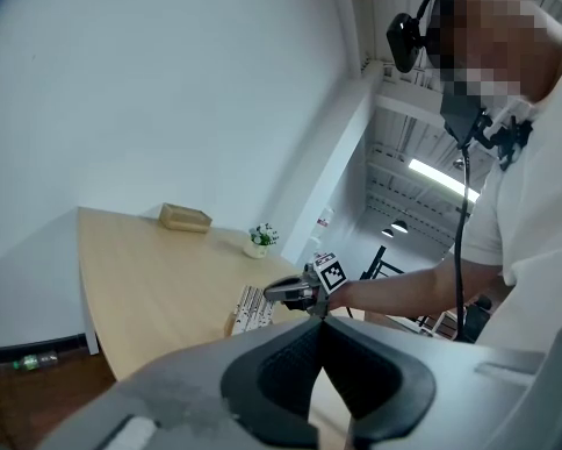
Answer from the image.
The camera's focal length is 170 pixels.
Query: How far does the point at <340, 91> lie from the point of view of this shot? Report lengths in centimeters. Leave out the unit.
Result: 127
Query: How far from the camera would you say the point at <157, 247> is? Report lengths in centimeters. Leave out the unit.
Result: 55
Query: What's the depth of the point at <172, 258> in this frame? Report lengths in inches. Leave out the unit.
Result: 21
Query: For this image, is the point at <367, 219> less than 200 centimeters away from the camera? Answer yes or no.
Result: No
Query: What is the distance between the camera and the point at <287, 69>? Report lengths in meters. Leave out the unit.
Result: 0.85
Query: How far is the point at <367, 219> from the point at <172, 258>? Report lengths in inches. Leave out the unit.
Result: 137
